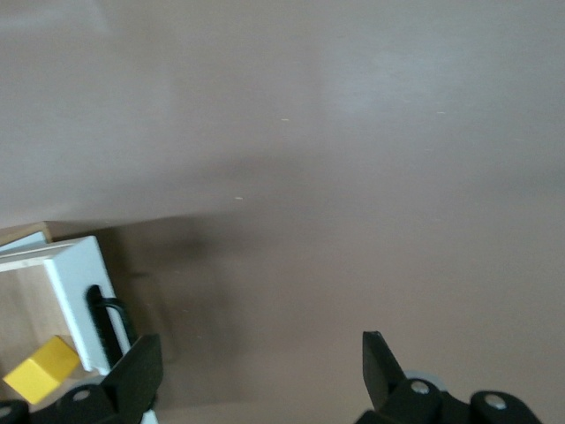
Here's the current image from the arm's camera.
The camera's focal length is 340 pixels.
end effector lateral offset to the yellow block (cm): left 29.6
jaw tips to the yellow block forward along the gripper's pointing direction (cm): 25.1
